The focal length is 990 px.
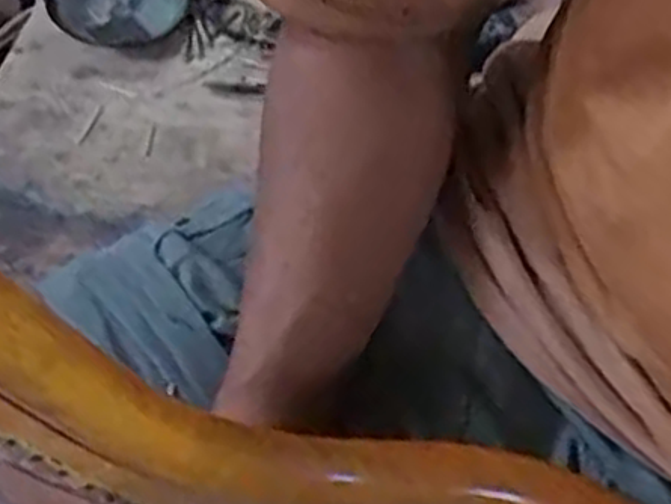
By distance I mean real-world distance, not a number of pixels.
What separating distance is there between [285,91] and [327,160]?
3.4 centimetres

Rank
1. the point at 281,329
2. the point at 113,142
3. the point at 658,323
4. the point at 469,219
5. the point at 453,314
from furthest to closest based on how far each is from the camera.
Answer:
the point at 113,142, the point at 453,314, the point at 469,219, the point at 281,329, the point at 658,323

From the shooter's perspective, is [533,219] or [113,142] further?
[113,142]

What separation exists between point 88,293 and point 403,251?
5.55 inches

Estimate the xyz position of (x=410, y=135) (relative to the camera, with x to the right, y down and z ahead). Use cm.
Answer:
(3.1, -4.8, 40.8)

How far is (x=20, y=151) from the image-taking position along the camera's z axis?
634mm

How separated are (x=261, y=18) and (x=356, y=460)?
1.359ft

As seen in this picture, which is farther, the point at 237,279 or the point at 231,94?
the point at 231,94

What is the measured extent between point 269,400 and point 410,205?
100mm

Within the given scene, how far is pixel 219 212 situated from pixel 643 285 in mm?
208

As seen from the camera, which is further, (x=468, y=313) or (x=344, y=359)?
(x=468, y=313)

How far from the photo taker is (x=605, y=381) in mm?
398

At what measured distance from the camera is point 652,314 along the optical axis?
337 mm

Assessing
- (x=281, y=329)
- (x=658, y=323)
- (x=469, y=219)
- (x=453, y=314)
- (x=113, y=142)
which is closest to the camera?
(x=658, y=323)

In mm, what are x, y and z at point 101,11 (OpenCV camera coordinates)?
(-166, -171, 694)

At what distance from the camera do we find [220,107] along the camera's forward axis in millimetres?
644

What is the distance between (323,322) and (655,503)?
0.494 ft

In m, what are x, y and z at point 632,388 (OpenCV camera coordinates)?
(0.114, 0.053, 0.389)

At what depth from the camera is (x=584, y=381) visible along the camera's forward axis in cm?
40.4

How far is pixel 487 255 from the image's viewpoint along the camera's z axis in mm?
425

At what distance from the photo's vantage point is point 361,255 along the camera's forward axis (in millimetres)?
405

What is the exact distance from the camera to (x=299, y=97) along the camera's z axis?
1.292ft

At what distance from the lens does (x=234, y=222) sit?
1.503ft
